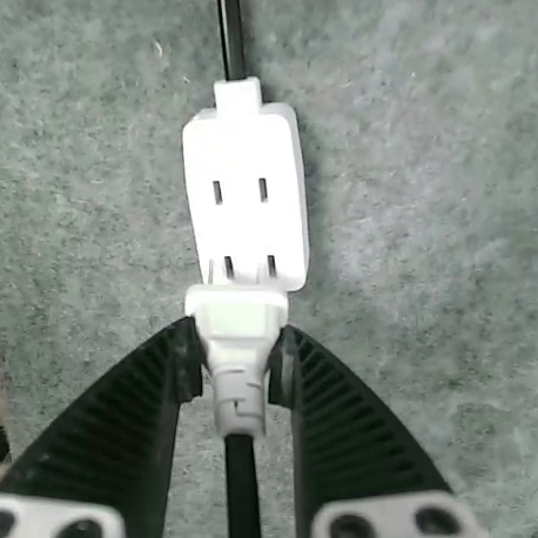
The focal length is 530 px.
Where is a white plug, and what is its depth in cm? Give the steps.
Position in the image: (241, 145)
Edge pixels: (187, 190), (303, 181)
Apparent size = √((303 − 187)² + (190 − 181)²) = 116 px
True size ≈ 3.0 cm
Depth = focal length × true size / apparent size = 530 × 3.0 / 116 = 13.7 cm
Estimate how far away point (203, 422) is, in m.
0.200
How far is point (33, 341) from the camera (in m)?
0.185
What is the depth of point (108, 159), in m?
0.154
